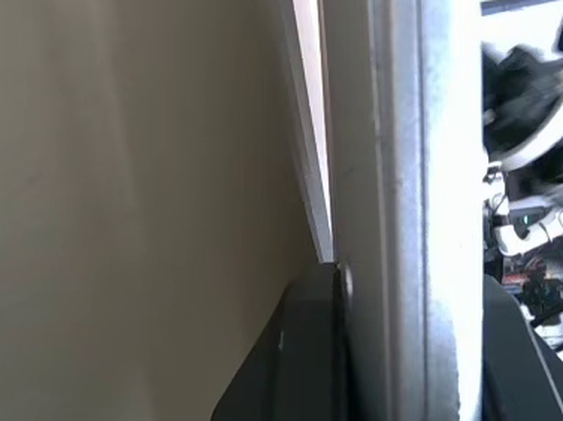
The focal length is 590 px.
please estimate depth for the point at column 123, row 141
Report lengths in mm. 115 mm
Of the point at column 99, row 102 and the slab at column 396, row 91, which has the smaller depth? the slab at column 396, row 91
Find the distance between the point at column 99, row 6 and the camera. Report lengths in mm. 117 mm
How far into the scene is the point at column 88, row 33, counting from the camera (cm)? 11.5 cm
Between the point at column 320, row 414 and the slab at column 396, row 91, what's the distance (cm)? 3.3 cm
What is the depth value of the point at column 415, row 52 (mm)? 55 mm
